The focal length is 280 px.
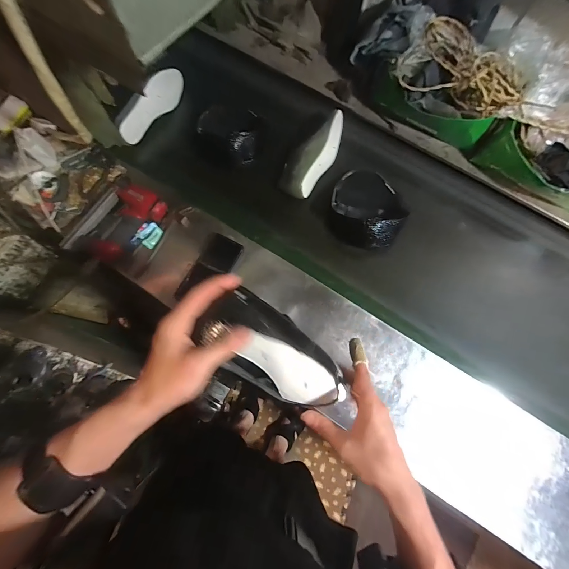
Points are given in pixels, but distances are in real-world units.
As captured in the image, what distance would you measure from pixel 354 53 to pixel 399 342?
748mm

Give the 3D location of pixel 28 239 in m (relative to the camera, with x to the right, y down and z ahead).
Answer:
(-0.739, -0.131, 0.804)

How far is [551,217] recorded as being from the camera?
71.1cm

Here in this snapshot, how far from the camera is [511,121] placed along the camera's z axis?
0.647 metres

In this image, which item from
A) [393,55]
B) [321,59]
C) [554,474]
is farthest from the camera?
[321,59]

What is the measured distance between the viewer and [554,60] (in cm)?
60.2

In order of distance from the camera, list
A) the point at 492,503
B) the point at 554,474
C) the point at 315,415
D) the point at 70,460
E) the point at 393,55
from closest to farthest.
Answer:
the point at 70,460 → the point at 315,415 → the point at 554,474 → the point at 492,503 → the point at 393,55

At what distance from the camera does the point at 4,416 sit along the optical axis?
1.989ft

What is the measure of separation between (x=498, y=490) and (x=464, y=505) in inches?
3.57

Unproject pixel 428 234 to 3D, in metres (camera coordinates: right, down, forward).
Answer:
(0.458, -0.159, 0.887)

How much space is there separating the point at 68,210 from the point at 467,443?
3.561 feet

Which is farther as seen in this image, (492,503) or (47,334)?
(47,334)

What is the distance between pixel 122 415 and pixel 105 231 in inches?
19.39

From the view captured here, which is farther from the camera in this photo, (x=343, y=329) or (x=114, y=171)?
(x=114, y=171)

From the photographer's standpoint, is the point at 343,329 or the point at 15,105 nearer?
the point at 343,329

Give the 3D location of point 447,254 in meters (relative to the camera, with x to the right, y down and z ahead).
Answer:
(0.514, -0.096, 0.882)

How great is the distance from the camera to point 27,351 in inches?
23.77

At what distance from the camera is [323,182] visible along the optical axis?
70.2cm

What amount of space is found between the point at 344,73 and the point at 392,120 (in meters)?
0.195

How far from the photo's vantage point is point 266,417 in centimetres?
126.8

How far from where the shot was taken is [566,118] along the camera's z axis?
62.6cm

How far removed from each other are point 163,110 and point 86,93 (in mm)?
186

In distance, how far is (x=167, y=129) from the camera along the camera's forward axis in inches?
30.17
